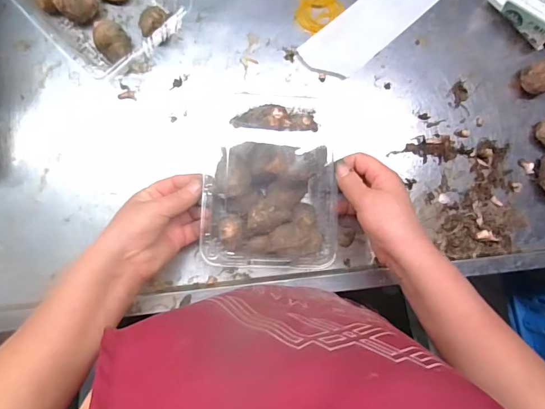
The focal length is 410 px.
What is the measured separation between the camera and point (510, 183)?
1.559 ft

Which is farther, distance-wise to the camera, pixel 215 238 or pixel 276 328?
pixel 215 238

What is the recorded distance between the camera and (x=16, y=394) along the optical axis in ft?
0.965

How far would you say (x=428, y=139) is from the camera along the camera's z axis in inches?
18.52

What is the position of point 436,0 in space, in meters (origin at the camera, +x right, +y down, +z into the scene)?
(0.193, -0.241, 0.475)

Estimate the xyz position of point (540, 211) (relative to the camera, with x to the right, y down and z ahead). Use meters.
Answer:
(0.311, 0.007, 0.479)

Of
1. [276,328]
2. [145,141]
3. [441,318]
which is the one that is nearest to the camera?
[276,328]

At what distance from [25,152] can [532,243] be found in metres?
0.569

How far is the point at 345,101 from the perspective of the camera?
1.526 ft

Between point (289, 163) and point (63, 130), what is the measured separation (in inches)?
9.71

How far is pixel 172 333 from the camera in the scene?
0.223 metres

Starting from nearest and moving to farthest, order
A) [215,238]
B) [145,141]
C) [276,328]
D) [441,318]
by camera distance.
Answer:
1. [276,328]
2. [441,318]
3. [215,238]
4. [145,141]

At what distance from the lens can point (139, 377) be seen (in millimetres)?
195

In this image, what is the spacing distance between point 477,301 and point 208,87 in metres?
0.335

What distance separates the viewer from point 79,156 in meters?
0.434

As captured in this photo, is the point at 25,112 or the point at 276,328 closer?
the point at 276,328

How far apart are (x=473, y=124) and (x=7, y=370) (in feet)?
1.655

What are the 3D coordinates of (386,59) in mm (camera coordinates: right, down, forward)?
(133, -169, 470)

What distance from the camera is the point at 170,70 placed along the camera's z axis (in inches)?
17.54

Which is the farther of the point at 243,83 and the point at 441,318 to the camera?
the point at 243,83

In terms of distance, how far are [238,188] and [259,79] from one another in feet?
0.486

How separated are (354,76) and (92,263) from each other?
0.337m

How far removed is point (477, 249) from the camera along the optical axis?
18.26 inches
